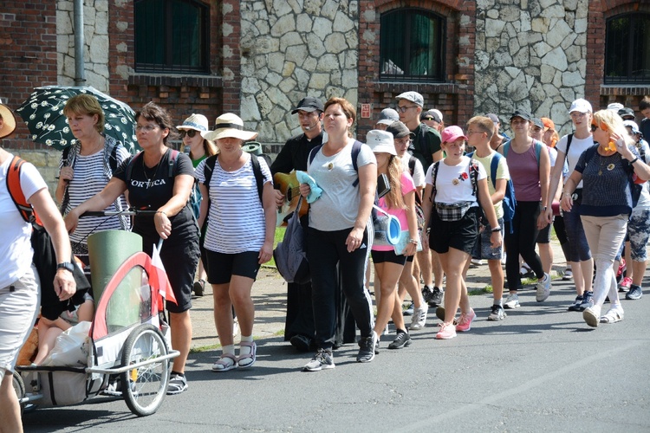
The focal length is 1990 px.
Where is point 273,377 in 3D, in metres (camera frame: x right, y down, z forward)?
(-0.38, 1.20, 14.84)

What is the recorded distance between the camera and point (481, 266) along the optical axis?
27828 millimetres

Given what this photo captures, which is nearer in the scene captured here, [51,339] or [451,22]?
[51,339]

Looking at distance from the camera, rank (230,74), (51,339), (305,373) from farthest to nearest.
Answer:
(230,74)
(305,373)
(51,339)

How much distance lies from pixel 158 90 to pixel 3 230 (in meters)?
22.2

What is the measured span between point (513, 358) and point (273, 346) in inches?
100

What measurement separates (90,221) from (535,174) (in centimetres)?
801

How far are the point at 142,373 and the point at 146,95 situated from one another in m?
19.8

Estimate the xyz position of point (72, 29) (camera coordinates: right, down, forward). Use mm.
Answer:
(-3869, -2874, 30500)

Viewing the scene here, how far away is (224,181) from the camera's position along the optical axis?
15.2m

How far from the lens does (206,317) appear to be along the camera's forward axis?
65.3 ft

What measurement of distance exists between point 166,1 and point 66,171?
1837 cm

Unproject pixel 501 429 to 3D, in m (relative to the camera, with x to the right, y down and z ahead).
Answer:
(1.03, 1.25, 11.66)

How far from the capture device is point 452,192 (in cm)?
1798

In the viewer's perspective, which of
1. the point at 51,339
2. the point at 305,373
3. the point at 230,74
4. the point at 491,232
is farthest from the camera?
the point at 230,74

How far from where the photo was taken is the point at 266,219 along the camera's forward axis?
15375mm

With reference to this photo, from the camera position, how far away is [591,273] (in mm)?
20516

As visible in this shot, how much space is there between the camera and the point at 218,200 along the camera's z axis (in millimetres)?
15266

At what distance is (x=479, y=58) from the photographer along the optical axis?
3687 cm

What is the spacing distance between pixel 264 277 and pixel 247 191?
10.2m

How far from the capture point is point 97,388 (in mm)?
11922

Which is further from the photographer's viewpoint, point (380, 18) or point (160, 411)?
point (380, 18)

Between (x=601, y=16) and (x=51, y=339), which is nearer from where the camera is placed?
(x=51, y=339)
